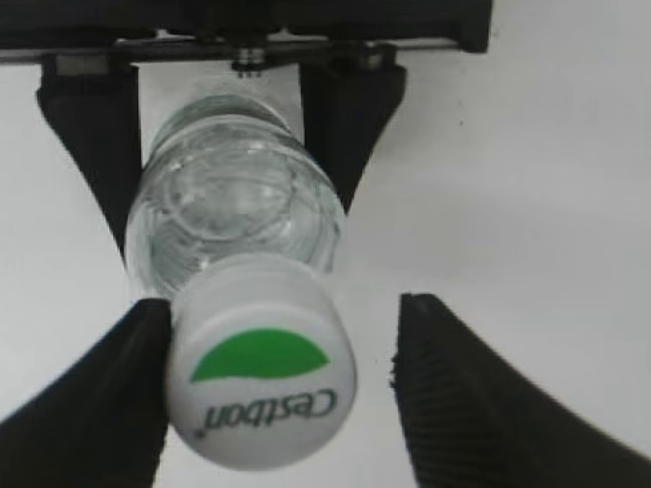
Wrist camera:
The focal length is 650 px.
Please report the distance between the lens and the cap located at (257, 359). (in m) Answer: It's roughly 0.109 meters from the lens.
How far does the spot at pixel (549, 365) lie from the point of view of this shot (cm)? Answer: Close to 34.9 centimeters.
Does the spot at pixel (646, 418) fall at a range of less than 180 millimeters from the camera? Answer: No
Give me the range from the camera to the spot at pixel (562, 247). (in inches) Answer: The camera is 13.0 inches from the spot at pixel (562, 247).
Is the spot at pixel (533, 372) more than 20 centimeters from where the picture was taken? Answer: Yes
